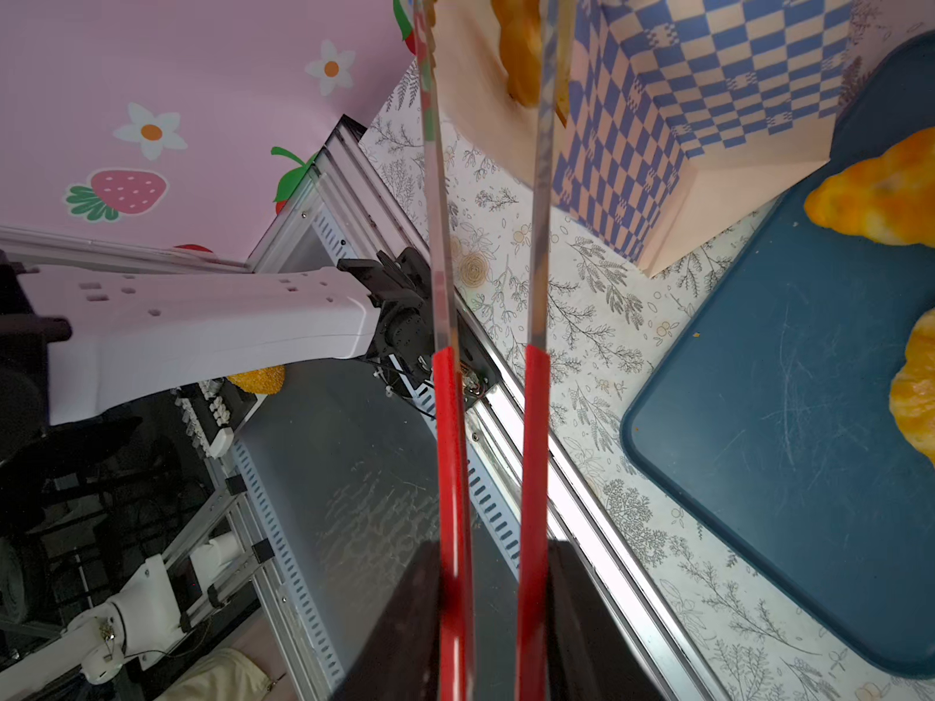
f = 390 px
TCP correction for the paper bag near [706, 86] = Right by 11.3 cm and up by 11.0 cm.
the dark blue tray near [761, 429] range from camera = 33.8 cm.
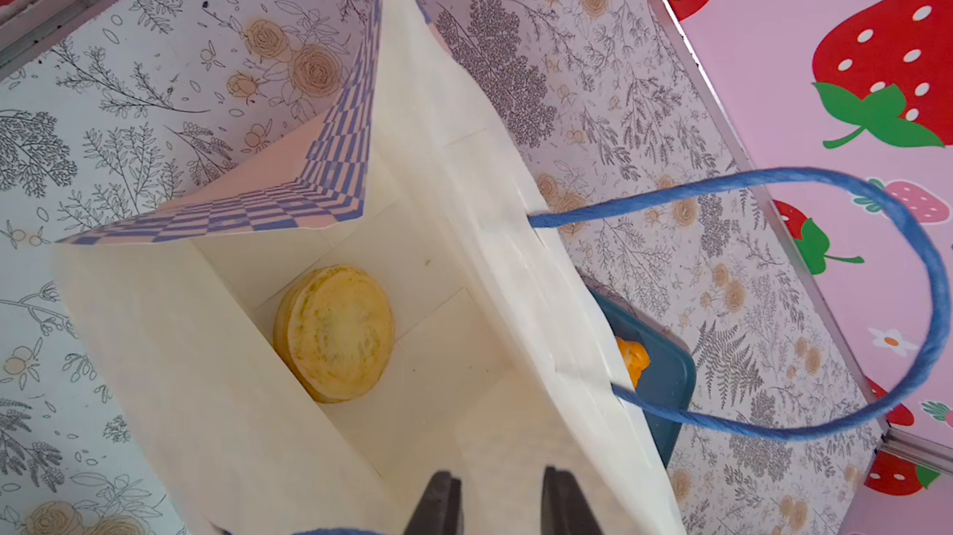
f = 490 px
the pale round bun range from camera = 34.8 cm.
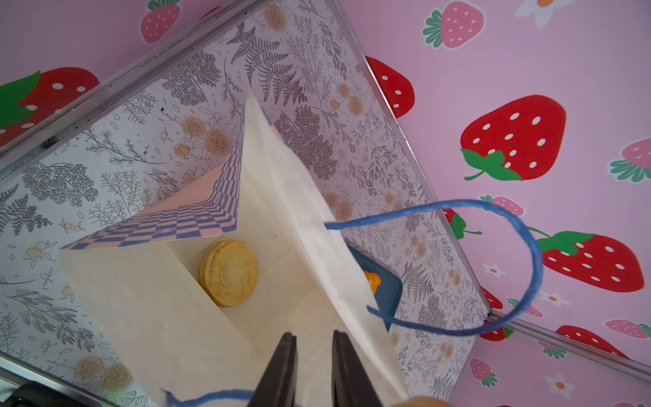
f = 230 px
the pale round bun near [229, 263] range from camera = 33.3 cm.
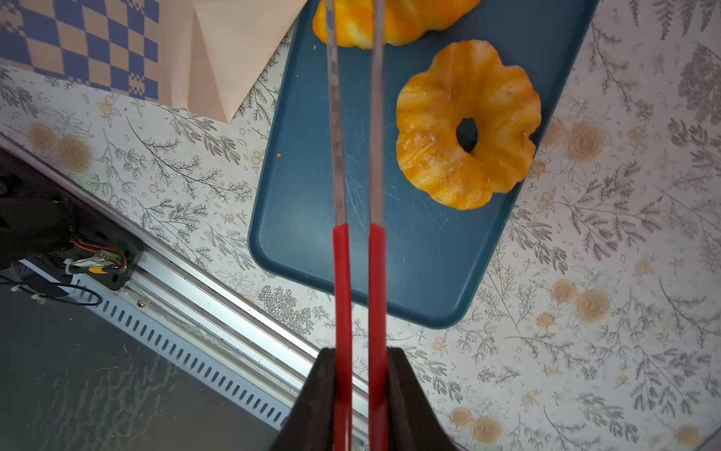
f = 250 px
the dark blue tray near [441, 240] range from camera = 29.7 cm.
